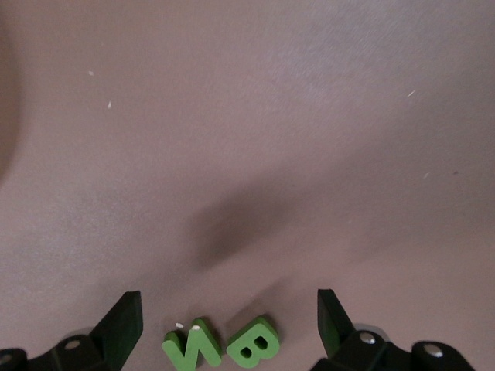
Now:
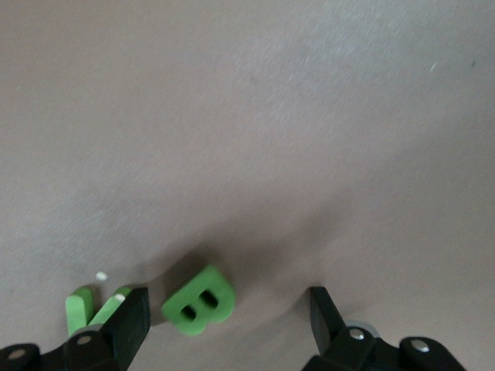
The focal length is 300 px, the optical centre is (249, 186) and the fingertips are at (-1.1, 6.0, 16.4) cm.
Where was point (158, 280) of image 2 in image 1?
[222, 328]
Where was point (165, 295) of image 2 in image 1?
[228, 340]
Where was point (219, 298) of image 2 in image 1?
[268, 341]
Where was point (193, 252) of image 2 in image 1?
[248, 308]
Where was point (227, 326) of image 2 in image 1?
[272, 359]
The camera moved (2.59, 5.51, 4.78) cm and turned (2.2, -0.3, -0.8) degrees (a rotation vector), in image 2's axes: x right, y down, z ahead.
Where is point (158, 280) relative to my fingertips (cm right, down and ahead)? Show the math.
Same point in image 1: (222, 328)
Lens distortion: small
With the camera's turn undone = (222, 328) rotated by (-2.2, 0.3, 0.8) degrees = (221, 342)
Parallax in x = 221 − 158 = 63 px
Pixels from centre = 221 − 249 = -28 px
Depth = (focal length × move right − pixels from centre × move ahead) ÷ parallax = (300 × 2.59 − (-28) × 4.78) ÷ 63 = (777 − (-133.84)) ÷ 63 = 910.84 ÷ 63 = 14.5 cm
Right of the camera = (x − centre x) × depth ÷ focal length = (158 − 249) × 14.5 ÷ 300 = -4.4 cm
Down from the camera = (y − centre y) × depth ÷ focal length = (280 − 186) × 14.5 ÷ 300 = 4.5 cm
From the fingertips = (right, down, depth) − fingertips = (-4.4, 4.5, 14.5) − (-1.1, 6.0, 16.4) = (-3.3, -1.5, -1.9) cm
Between the fingers? maybe
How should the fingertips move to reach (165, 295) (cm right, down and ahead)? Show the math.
Same point in image 1: (228, 340)
Lens distortion: small
With the camera's turn undone = (228, 340) rotated by (-2.2, 0.3, 0.8) degrees = (227, 354)
Parallax in x = 227 − 165 = 62 px
Pixels from centre = 227 − 249 = -22 px
Depth = (focal length × move right − pixels from centre × move ahead) ÷ parallax = (300 × 2.59 − (-22) × 4.78) ÷ 62 = (777 − (-105.16)) ÷ 62 = 882.16 ÷ 62 = 14.2 cm
Right of the camera = (x − centre x) × depth ÷ focal length = (165 − 249) × 14.2 ÷ 300 = -4.0 cm
Down from the camera = (y − centre y) × depth ÷ focal length = (295 − 186) × 14.2 ÷ 300 = 5.2 cm
From the fingertips = (right, down, depth) − fingertips = (-4.0, 5.2, 14.2) − (-1.1, 6.0, 16.4) = (-2.9, -0.8, -2.2) cm
Between the fingers? maybe
